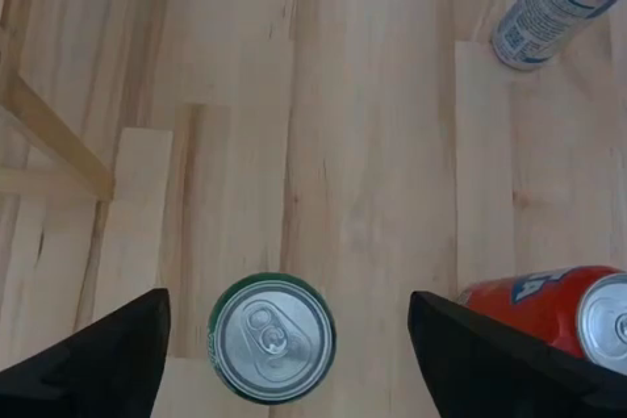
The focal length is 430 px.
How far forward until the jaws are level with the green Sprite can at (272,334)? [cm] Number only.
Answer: 7.3
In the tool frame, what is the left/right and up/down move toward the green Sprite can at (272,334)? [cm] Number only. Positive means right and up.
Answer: [-0.5, -5.2]
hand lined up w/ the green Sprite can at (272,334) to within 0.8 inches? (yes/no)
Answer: no
